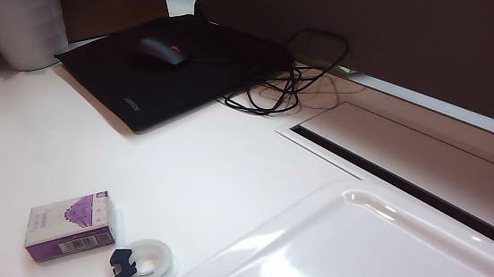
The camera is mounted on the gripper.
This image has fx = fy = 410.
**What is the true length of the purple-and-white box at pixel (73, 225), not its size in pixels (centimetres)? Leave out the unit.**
7.6

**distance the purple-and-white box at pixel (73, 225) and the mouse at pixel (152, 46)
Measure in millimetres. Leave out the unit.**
382

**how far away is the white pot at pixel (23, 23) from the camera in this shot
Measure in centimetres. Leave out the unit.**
72.9

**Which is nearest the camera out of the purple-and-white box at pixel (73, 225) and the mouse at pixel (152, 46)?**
purple-and-white box

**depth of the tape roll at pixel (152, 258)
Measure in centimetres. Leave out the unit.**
33.9

